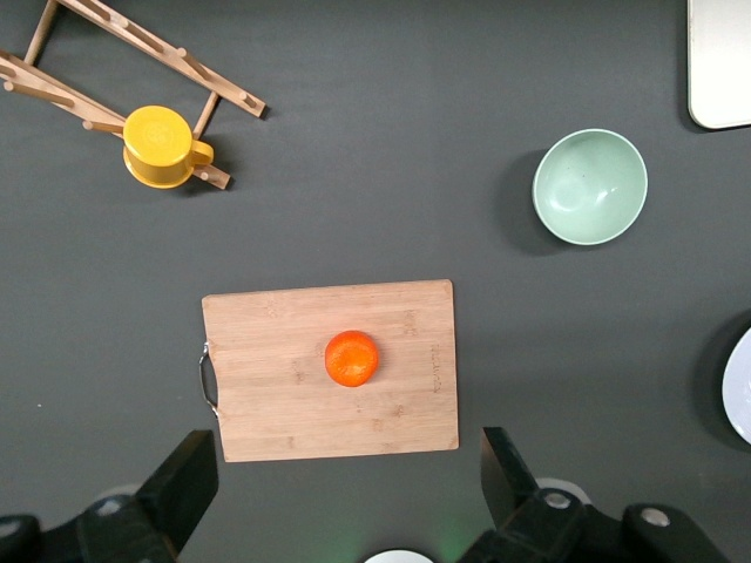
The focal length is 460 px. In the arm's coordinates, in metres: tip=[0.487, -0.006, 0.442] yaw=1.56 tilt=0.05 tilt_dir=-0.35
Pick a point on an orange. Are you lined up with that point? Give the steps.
Orange: at (350, 351)
Going straight down, the gripper lands at: (377, 287)
Offset right in the image ≈ -0.034 m
Offset up in the image ≈ -0.071 m
Image right, in the arm's axes = (cos(yaw), sin(yaw)) = (cos(1.56), sin(1.56)) = (0.011, 1.000)
Image up, in the arm's axes = (-sin(yaw), cos(yaw)) = (-1.000, 0.011)
Move = offset right × image right + offset up × image up = -0.034 × (0.011, 1.000) + (-0.071) × (-1.000, 0.011) = (0.071, -0.035) m
Goal = tip + move = (0.487, -0.006) + (0.071, -0.035) = (0.558, -0.041) m
Distance to move = √(0.071² + (-0.035)²) = 0.079 m
Lined up (within 0.02 m)? 0.079 ≥ 0.02, so no
